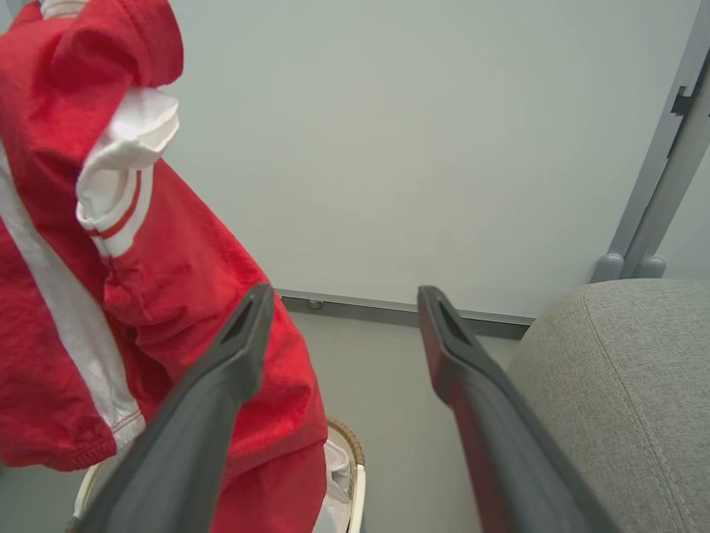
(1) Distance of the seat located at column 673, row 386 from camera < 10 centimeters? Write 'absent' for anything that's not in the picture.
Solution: No.
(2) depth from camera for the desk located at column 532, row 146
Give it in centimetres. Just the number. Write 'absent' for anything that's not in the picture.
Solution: absent
